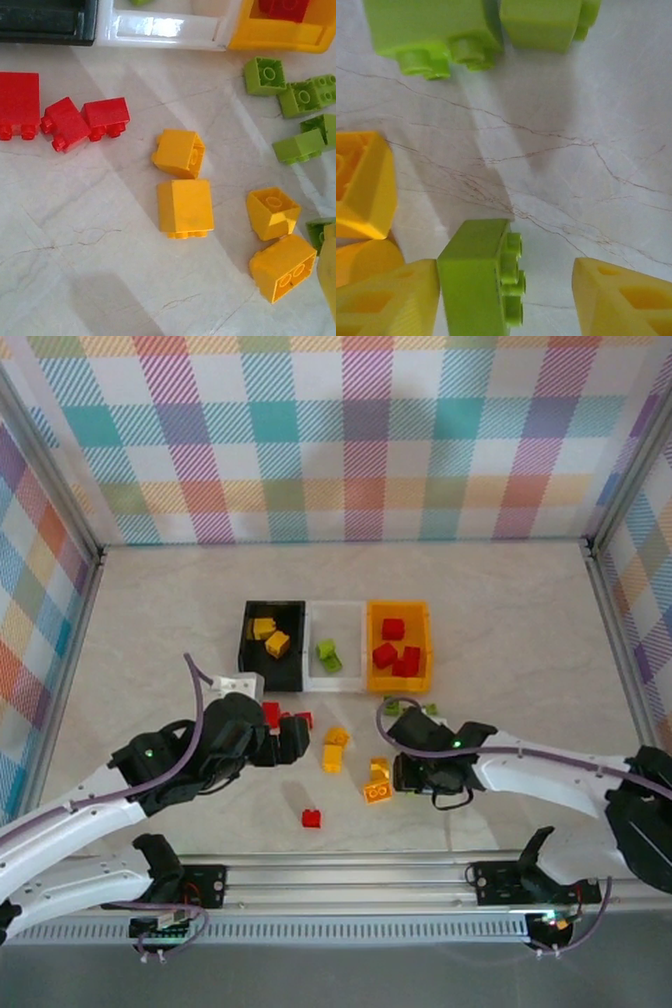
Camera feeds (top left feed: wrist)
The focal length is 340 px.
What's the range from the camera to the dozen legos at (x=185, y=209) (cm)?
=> 25.0 centimetres
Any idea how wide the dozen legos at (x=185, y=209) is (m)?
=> 0.042 metres
